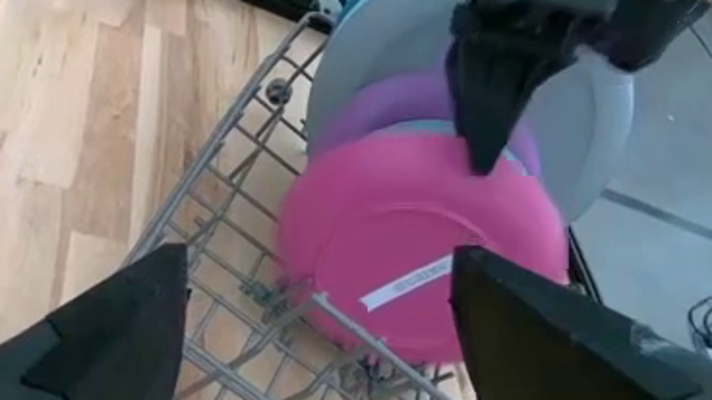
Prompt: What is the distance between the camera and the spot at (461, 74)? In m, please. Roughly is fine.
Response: Approximately 0.35 m.

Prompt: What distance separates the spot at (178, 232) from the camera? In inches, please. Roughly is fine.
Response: Approximately 19 in.

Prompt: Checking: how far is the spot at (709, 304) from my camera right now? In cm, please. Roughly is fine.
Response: Approximately 281 cm.

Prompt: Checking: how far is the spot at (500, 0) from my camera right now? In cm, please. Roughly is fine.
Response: Approximately 29 cm.

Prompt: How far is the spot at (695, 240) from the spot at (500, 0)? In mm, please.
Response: Approximately 3149 mm.

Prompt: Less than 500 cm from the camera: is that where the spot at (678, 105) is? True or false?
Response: True.

